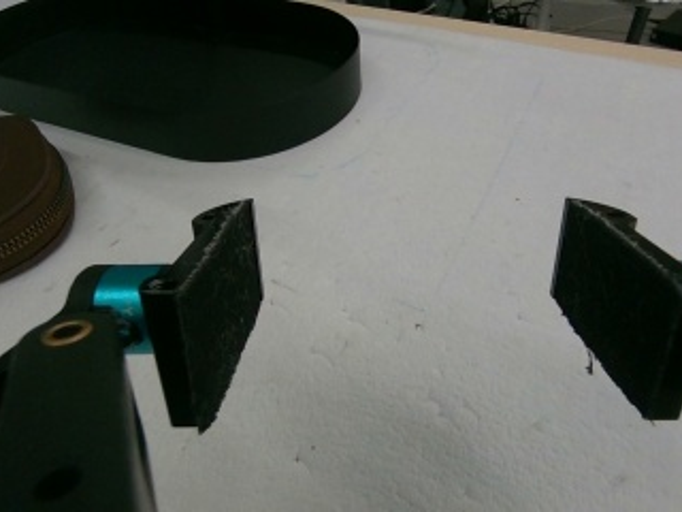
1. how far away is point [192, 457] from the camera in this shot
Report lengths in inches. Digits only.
5.9
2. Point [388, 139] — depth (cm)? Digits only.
26.1
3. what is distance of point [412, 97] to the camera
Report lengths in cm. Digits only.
29.0
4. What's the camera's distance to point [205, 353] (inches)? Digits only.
3.3
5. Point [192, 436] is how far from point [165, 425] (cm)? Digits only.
1.1
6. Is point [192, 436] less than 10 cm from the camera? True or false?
false
